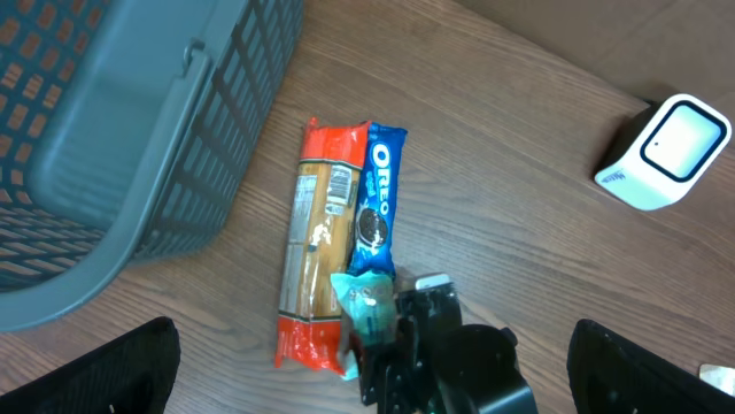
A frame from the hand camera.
Which way, and how far, should the hand shift sideways to be centered on the long orange cracker pack seen at (333, 151)? Measure in centimeters. Answer in JSON. Count left as positive.
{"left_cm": 4}

Is the blue Oreo pack seen at (371, 258) less than 50 centimetres away from the gripper tips or not? Answer in JSON.
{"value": true}

Please estimate how far the long orange cracker pack seen at (333, 151) lies ahead of the gripper tips along its pointing axis. Measure in centimeters. Answer in JSON.
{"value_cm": 35}

